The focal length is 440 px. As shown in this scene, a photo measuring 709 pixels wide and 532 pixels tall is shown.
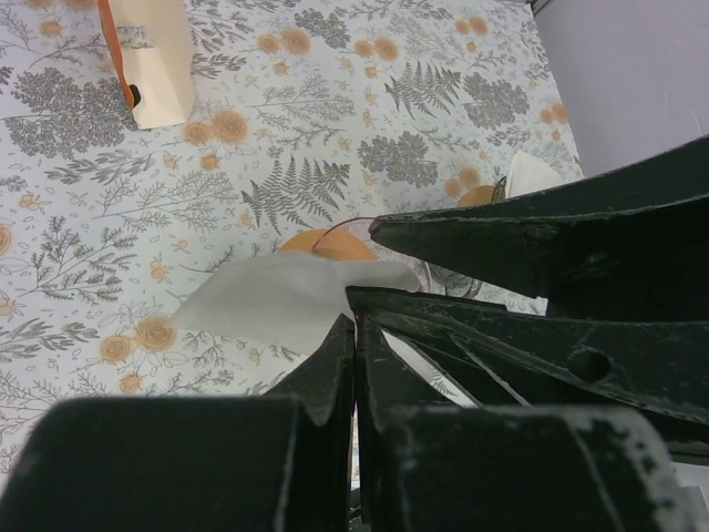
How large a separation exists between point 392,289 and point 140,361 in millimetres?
399

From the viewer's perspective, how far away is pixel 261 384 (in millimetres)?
496

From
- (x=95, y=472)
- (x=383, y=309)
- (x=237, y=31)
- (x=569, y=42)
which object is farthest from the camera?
(x=569, y=42)

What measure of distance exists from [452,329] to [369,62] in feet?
2.033

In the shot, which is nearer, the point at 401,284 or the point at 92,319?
the point at 401,284

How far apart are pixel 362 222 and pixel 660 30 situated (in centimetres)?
59.4

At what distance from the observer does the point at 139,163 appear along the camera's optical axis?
49.2 centimetres

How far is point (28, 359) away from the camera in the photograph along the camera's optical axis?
414 mm

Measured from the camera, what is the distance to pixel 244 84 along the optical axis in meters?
0.563

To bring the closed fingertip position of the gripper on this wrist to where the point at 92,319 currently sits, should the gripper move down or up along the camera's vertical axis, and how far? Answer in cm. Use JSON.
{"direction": "down", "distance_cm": 3.4}

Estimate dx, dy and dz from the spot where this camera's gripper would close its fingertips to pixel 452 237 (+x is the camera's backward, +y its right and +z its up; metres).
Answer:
(-0.003, 0.034, 0.030)

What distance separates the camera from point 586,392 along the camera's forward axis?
0.361 feet

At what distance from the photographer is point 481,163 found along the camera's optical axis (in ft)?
2.302

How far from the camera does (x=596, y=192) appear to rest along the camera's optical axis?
0.124m

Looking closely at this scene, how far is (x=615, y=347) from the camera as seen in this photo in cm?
10.1

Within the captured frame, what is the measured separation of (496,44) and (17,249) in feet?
2.574

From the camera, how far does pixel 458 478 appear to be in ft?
0.099

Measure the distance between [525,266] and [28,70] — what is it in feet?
1.847

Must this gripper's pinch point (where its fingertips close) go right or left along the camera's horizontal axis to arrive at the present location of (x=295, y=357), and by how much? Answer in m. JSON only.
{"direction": "left", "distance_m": 0.076}

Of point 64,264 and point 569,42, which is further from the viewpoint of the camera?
point 569,42

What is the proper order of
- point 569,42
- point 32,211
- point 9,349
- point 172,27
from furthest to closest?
point 569,42 → point 172,27 → point 32,211 → point 9,349

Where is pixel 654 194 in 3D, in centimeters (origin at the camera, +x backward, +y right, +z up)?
(-11.2, 7.7, 1.9)

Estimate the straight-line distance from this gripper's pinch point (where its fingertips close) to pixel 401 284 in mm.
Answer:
21

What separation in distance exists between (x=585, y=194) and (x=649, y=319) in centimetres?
4.2

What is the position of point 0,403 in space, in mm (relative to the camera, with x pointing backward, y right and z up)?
(-399, -335, -127)

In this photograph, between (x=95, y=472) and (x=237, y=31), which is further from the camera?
(x=237, y=31)

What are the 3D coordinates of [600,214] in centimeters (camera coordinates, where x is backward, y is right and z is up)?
(-12.0, 6.6, 1.5)
